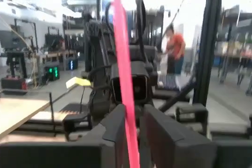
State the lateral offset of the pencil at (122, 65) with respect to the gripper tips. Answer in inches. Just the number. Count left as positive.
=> 0.4
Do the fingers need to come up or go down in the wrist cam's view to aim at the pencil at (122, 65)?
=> up
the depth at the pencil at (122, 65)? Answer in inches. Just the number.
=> 4.1
